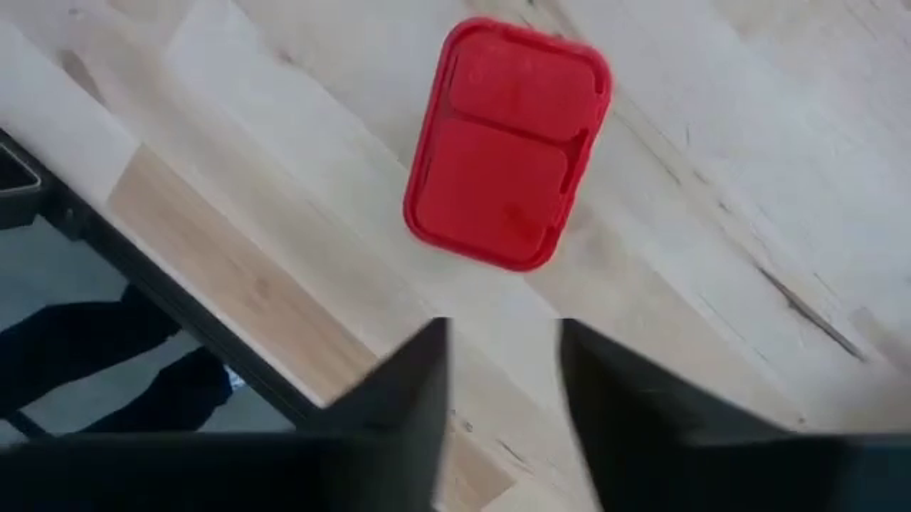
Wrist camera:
the red square tin at [508, 142] distance (gripper tips) (millimeters):
55
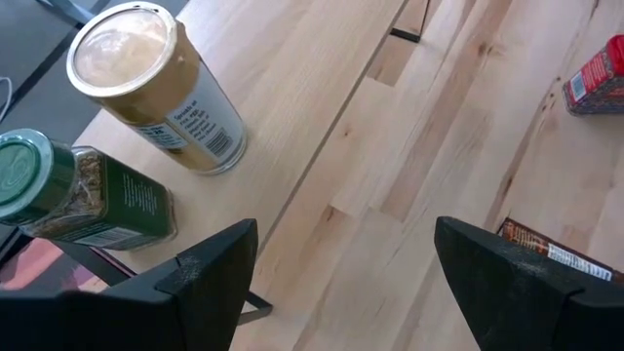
the tan-lidded jar at [156, 88] distance (gripper tips) (millimeters):
113
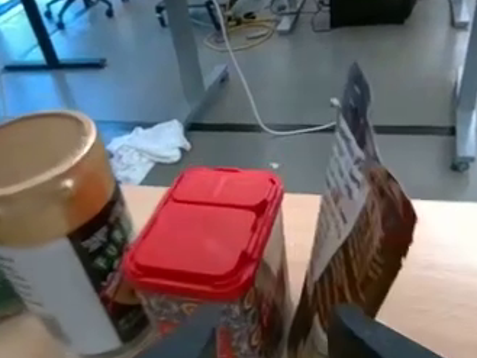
the tan-lidded jar at [83, 277] distance (gripper tips) (millimeters):
105
